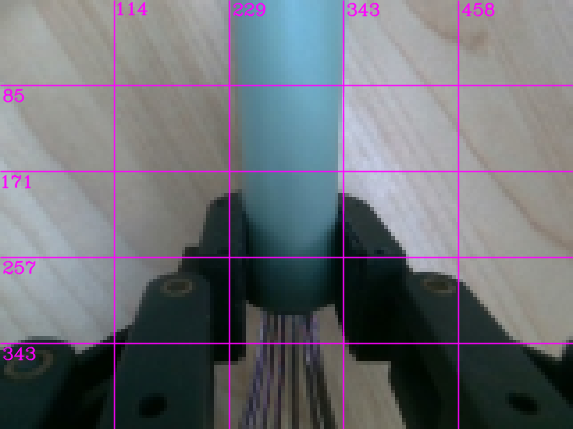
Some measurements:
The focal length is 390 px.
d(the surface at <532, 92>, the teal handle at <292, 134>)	7 centimetres.
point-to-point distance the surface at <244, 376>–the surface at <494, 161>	9 centimetres.
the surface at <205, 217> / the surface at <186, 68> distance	4 centimetres.
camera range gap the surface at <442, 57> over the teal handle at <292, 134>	3 centimetres.
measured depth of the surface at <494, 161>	11 centimetres.
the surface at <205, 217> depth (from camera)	11 centimetres.
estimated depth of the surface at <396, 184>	11 centimetres.
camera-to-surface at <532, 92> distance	11 centimetres.
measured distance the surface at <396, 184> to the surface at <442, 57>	4 centimetres.
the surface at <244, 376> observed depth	11 centimetres.
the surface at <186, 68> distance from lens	10 centimetres.
